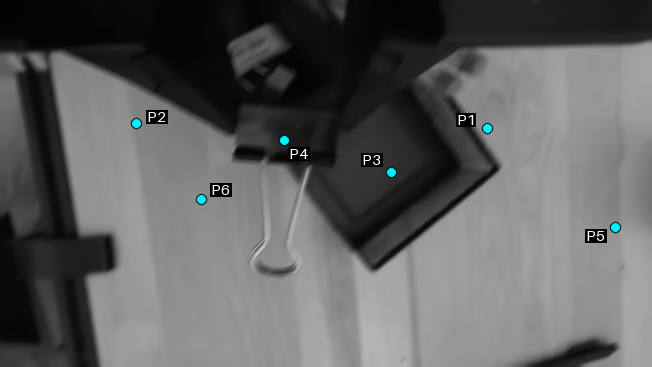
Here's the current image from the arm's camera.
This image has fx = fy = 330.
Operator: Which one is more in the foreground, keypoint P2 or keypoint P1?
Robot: Keypoint P2.
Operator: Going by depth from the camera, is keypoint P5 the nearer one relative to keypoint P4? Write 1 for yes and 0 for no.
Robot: 0
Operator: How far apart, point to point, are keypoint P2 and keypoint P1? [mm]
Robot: 247 millimetres.
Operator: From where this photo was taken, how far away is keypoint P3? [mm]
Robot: 239 millimetres.
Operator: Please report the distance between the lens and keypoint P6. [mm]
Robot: 221 millimetres.
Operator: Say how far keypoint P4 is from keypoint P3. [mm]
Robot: 151 millimetres.
